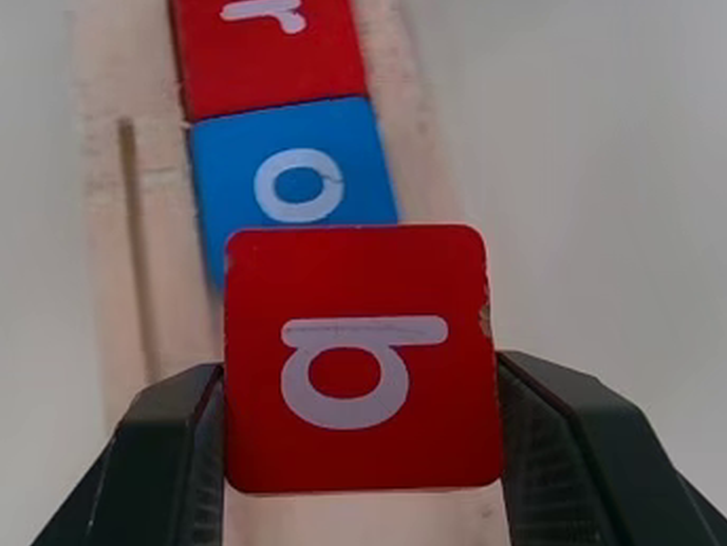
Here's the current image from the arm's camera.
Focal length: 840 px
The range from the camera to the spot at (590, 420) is 7.5 cm.
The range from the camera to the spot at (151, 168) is 14.7 cm.
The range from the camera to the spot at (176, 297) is 13.9 cm.
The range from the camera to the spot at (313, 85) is 14.9 cm.
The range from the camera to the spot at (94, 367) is 14.0 cm.
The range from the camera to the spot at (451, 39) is 16.5 cm.
